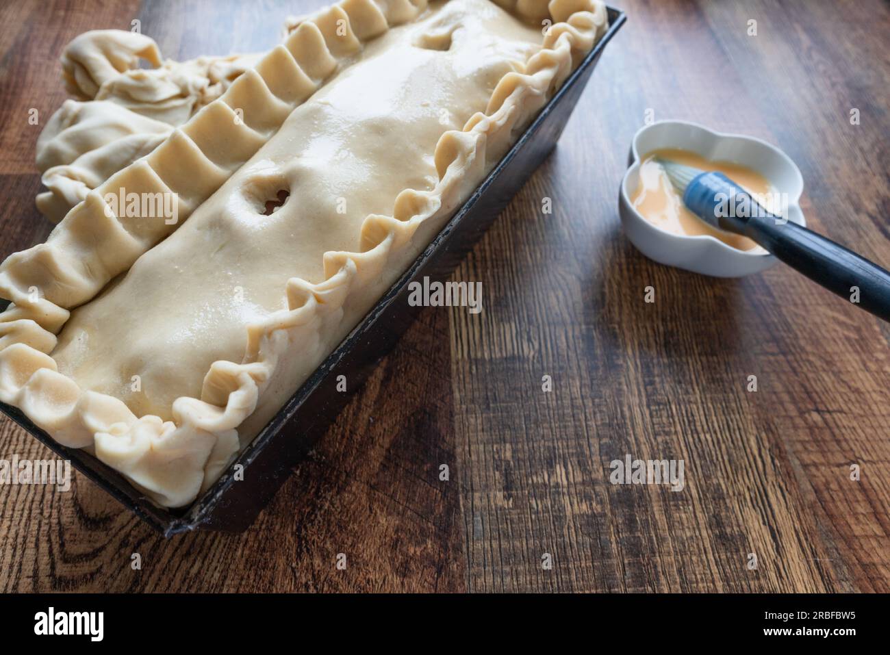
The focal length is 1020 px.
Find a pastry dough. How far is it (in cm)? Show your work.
Location: (120, 109)
Opposite edges: (36, 198), (257, 54)
Size in pixels = √((257 − 36)² + (198 − 54)²) = 264 px
Real size ≈ 14.2 cm
Distance = focal length × real size / size in pixels = 1020 × 14.2 / 264 = 54.9 cm
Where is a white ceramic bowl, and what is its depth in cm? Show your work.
Location: (706, 245)
Opposite edges: (622, 220), (798, 174)
Size in pixels = √((798 − 622)² + (220 − 174)²) = 182 px
Real size ≈ 9.9 cm
Distance = focal length × real size / size in pixels = 1020 × 9.9 / 182 = 55.5 cm
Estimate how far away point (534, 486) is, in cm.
48.4
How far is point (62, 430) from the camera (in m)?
0.401
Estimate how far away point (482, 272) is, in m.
0.551
